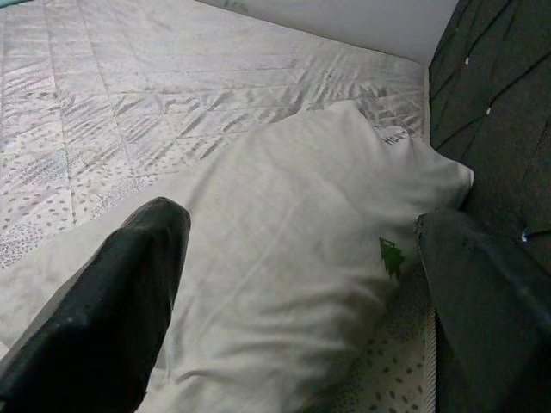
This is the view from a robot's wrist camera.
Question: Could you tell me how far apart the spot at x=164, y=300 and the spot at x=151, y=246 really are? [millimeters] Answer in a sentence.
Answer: Measured point to point, the spot at x=164, y=300 and the spot at x=151, y=246 are 17 millimeters apart.

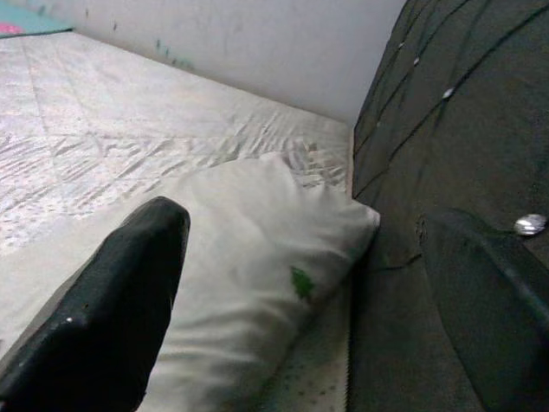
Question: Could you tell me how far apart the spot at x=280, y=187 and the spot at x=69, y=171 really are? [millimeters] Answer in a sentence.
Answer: Measured point to point, the spot at x=280, y=187 and the spot at x=69, y=171 are 448 millimeters apart.

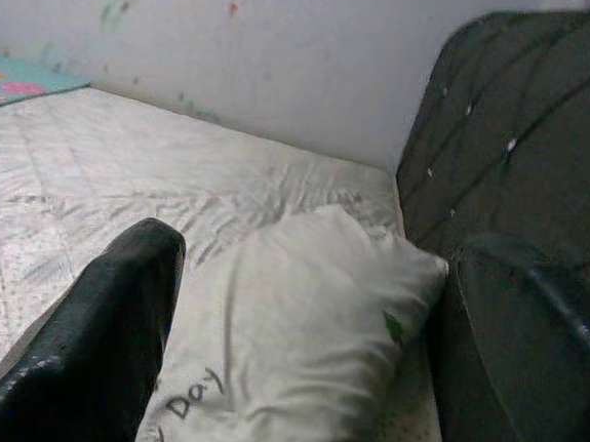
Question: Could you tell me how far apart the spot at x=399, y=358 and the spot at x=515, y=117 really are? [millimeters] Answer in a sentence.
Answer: Measured point to point, the spot at x=399, y=358 and the spot at x=515, y=117 are 408 millimeters apart.

